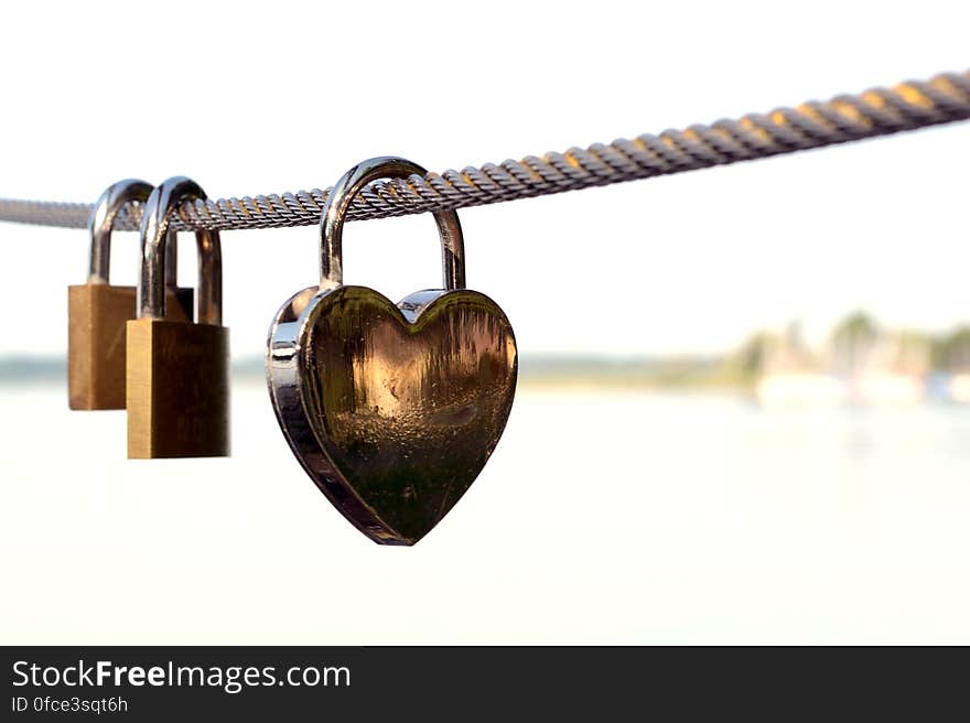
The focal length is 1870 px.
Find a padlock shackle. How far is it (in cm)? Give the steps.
Location: (159, 254)
Edge pixels: (164, 181), (196, 322)
Span in the image = √((196 − 164)² + (322 − 181)²) = 145 px
Actual span ≈ 3.2 cm
Distance = focal length × actual span ÷ span in the image = 1870 × 3.2 ÷ 145 = 41.3 cm
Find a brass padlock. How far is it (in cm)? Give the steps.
Location: (176, 346)
Edge pixels: (174, 179), (179, 456)
Span in the image = √((179 − 174)² + (456 − 179)²) = 277 px
Actual span ≈ 6.1 cm
Distance = focal length × actual span ÷ span in the image = 1870 × 6.1 ÷ 277 = 41.2 cm
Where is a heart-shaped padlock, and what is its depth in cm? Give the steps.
Location: (389, 382)
Edge pixels: (369, 161), (406, 541)
Span in the image = √((406 − 369)² + (541 − 161)²) = 382 px
Actual span ≈ 7.5 cm
Distance = focal length × actual span ÷ span in the image = 1870 × 7.5 ÷ 382 = 36.7 cm
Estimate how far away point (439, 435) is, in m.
0.376
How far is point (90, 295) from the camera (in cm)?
44.1
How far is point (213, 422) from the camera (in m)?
0.413
